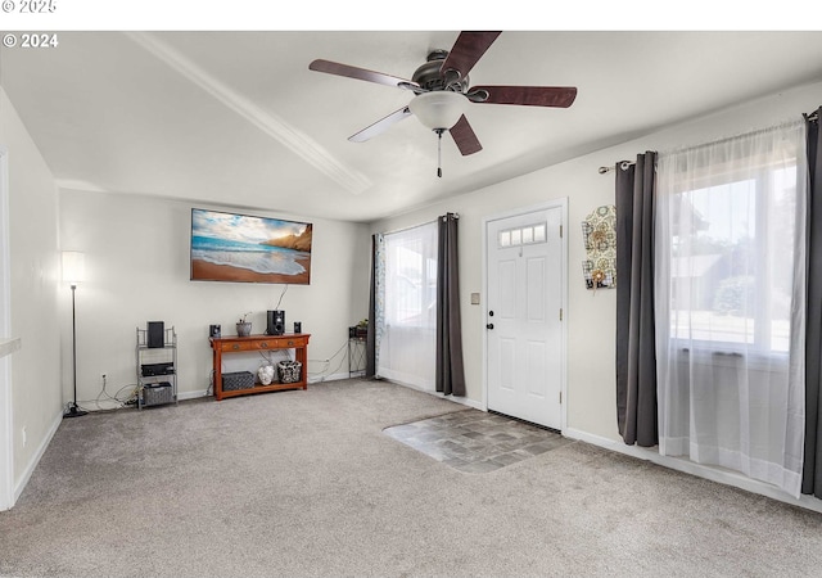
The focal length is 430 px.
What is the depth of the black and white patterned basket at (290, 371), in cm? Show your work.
Edges: (276, 371), (301, 371)
Actual size ≈ 32.1 cm
Size in the image = 301 − 276 = 25 px
Distance from the camera = focal length × actual size ÷ size in the image = 430 × 32.1 ÷ 25 = 552.1 cm
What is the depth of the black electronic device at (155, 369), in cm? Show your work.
Edges: (140, 371), (175, 368)
Actual size ≈ 37.6 cm
Size in the image = √((175 − 140)² + (371 − 368)²) = 35 px
Distance from the camera = focal length × actual size ÷ size in the image = 430 × 37.6 ÷ 35 = 461.9 cm
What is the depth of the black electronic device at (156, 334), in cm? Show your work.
Edges: (156, 321), (156, 348)
Actual size ≈ 30.6 cm
Size in the image = 348 − 321 = 27 px
Distance from the camera = focal length × actual size ÷ size in the image = 430 × 30.6 ÷ 27 = 487.3 cm
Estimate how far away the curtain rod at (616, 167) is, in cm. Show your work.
Edges: (597, 170), (635, 163)
Actual size ≈ 28.0 cm
Size in the image = √((635 − 597)² + (170 − 163)²) = 39 px
Distance from the camera = focal length × actual size ÷ size in the image = 430 × 28.0 ÷ 39 = 308.7 cm
